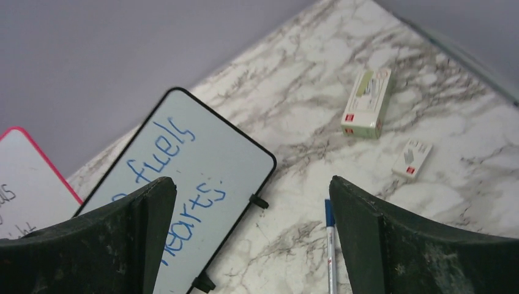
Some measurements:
the whiteboard at (x=188, y=146) camera range: 16.0 inches
end effector to the marker axial: 0.6 inches
the marker horizontal offset from tool tip: right: 4.0 inches
